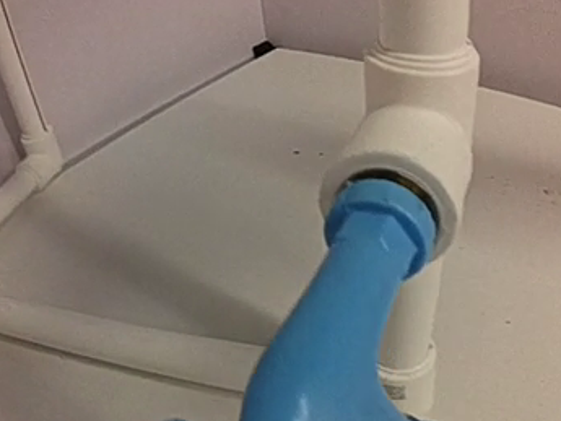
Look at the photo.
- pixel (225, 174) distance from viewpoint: 47.1 centimeters.
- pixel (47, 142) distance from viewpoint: 51.1 centimeters.
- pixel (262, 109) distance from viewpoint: 56.5 centimeters.
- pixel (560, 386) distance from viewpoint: 25.8 centimeters.
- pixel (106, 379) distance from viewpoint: 30.5 centimeters.
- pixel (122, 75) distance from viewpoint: 58.9 centimeters.
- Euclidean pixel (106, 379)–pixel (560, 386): 25.7 centimeters.
